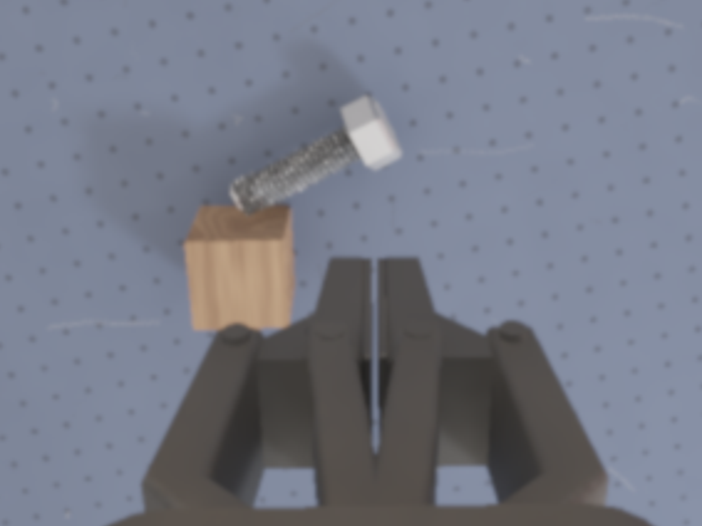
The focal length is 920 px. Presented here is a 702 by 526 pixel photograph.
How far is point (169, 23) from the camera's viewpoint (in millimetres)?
269

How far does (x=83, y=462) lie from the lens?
33.4 centimetres

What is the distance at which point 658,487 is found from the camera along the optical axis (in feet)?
1.11

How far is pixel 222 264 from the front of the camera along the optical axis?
270mm

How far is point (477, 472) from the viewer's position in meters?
0.34

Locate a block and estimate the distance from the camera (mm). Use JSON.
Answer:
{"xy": [241, 266], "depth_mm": 270}

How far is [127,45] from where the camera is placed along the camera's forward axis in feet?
0.89

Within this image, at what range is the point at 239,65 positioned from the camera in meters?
0.27

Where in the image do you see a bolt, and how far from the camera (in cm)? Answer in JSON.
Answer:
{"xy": [321, 157], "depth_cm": 27.1}

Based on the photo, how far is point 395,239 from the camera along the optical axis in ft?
0.98
